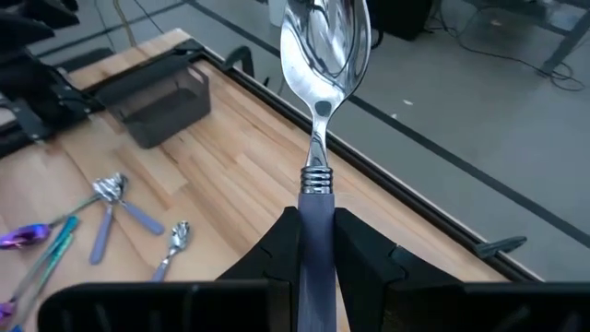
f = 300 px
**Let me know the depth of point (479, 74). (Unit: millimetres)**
Approx. 2168 mm.

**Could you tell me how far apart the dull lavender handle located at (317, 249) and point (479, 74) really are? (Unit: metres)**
Approx. 2.573 m.

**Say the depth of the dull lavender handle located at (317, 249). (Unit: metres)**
Approx. 0.097 m.

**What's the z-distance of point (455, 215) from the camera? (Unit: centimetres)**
Approx. 147.2 cm.

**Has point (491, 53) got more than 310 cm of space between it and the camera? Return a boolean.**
False

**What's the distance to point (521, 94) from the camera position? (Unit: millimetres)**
Approx. 2043 mm.

